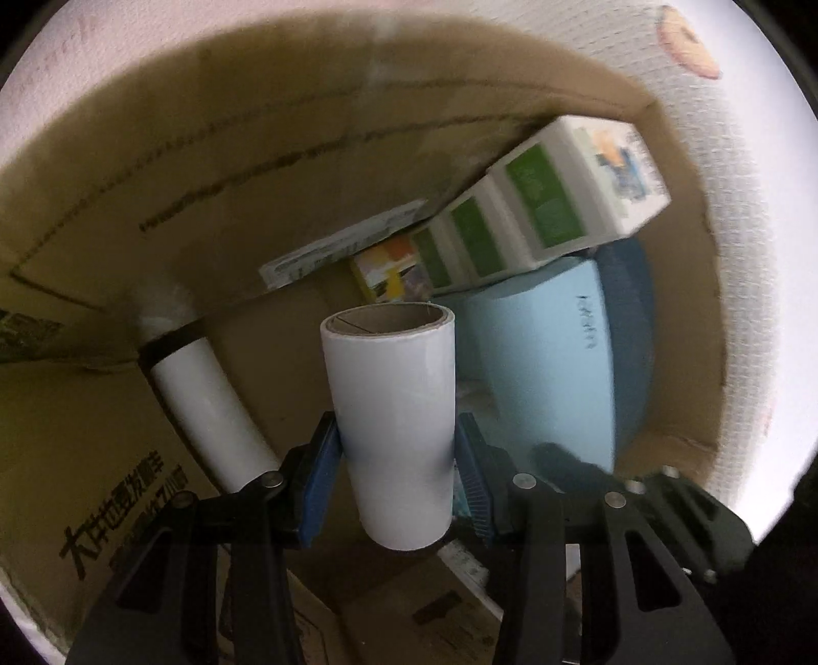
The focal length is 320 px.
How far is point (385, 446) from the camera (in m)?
0.097
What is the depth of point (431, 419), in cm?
9.6
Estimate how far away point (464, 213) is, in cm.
15.3
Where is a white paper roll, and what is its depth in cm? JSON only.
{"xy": [390, 354], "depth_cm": 8.6}
